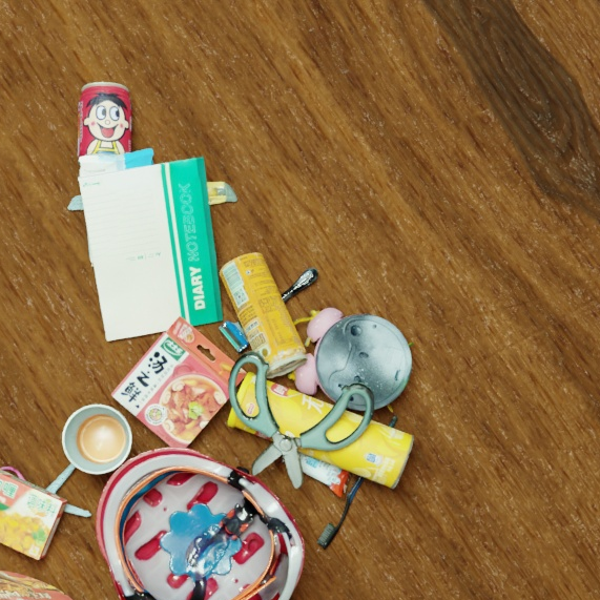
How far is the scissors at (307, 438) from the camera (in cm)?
111.3
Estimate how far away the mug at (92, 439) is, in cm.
114.0
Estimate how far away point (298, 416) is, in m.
1.122
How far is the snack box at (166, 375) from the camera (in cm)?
117.6
